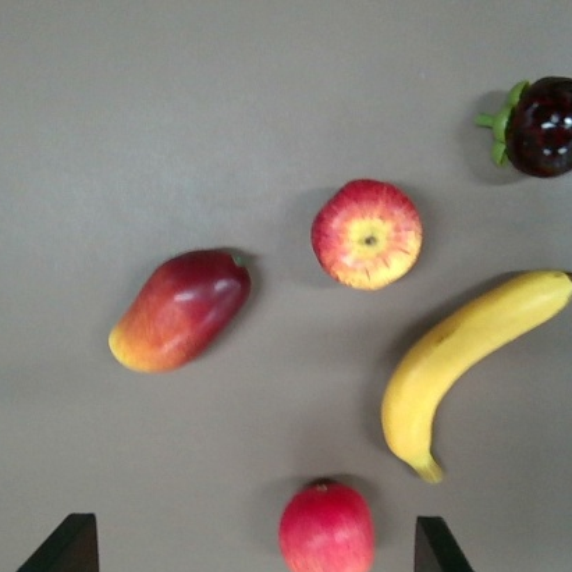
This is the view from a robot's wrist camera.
Say whether the plain red fruit is left of the gripper. Answer: No.
What's the approach distance from the fingertips to the plain red fruit, in centimeters? Answer: About 23 cm.
